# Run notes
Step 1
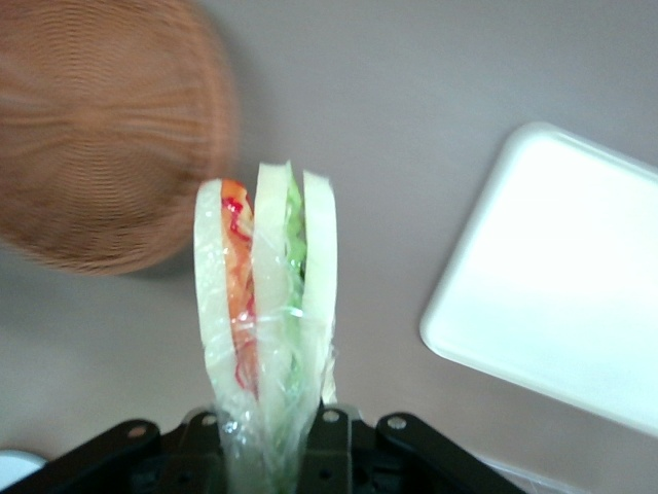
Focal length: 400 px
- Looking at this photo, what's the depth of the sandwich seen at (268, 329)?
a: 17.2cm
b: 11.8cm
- b
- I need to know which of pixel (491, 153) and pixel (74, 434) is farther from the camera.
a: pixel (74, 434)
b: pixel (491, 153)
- a
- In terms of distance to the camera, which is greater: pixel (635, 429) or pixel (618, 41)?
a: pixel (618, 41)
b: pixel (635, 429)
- b
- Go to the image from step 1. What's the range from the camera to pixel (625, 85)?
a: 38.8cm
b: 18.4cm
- a
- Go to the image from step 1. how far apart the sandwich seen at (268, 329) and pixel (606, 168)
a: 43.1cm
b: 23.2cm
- a
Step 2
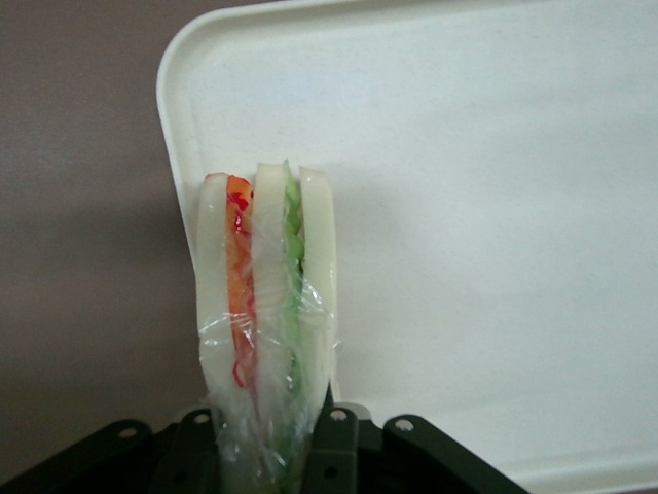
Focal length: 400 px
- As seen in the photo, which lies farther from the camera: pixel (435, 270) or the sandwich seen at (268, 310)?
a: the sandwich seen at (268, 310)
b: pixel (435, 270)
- b
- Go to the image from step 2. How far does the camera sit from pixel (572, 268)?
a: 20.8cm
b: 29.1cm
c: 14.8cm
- a
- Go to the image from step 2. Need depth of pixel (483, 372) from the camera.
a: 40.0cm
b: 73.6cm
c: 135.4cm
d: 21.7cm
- d
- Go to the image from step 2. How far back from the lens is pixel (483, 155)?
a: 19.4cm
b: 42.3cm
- a
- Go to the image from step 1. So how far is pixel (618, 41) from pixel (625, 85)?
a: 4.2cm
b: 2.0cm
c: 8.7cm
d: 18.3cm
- a
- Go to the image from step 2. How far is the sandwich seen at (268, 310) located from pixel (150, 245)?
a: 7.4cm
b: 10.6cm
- b
